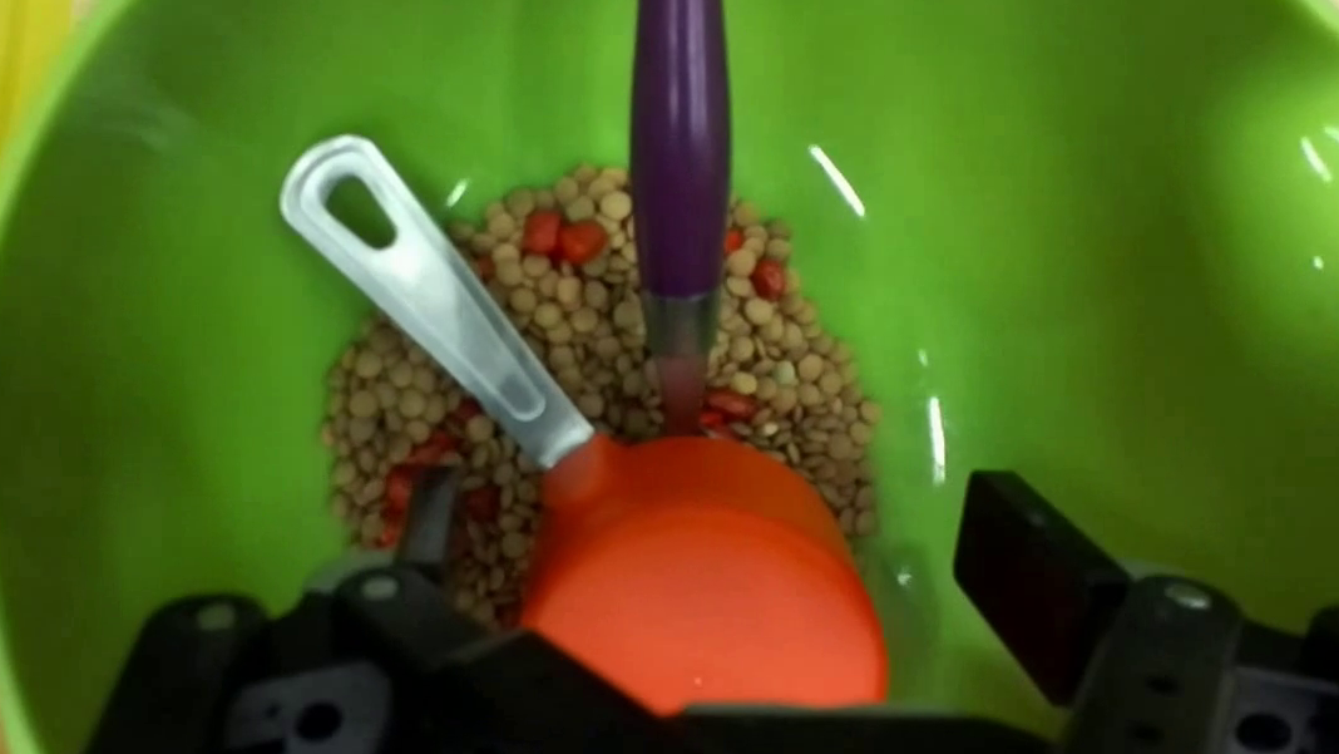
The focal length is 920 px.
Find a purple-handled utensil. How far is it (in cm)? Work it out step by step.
Location: (678, 69)
Endpoints: (633, 194), (729, 194)
Size in pixels = 729 − 633 = 96 px
Actual size ≈ 1.4 cm
Distance = focal length × actual size ÷ size in pixels = 920 × 1.4 ÷ 96 = 13.4 cm
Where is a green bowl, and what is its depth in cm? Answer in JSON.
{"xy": [1070, 226], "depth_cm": 15.8}
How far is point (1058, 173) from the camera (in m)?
0.155
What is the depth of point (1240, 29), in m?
0.121
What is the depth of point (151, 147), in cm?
13.2
